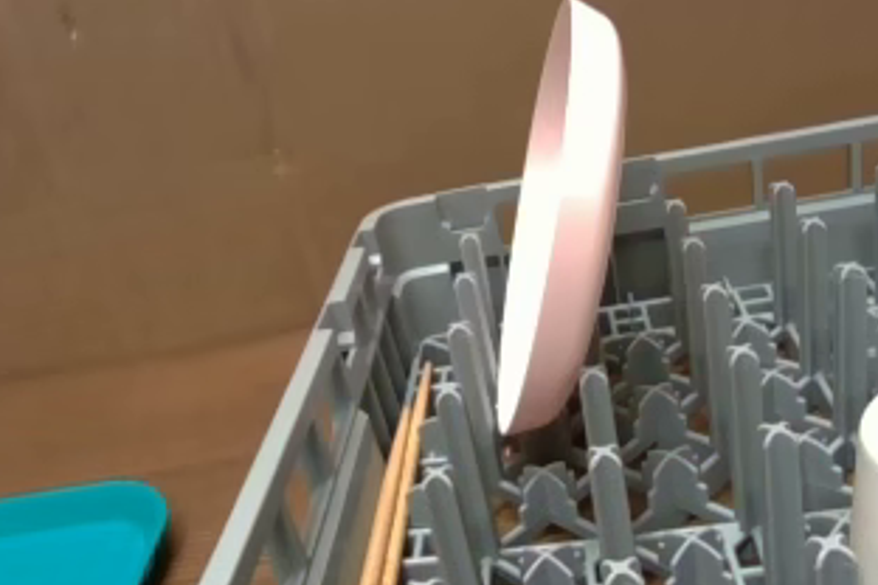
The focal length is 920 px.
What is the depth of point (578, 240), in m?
0.30
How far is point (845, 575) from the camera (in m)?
0.22
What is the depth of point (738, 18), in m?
0.55
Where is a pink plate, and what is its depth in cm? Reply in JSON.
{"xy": [567, 172], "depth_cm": 30.2}
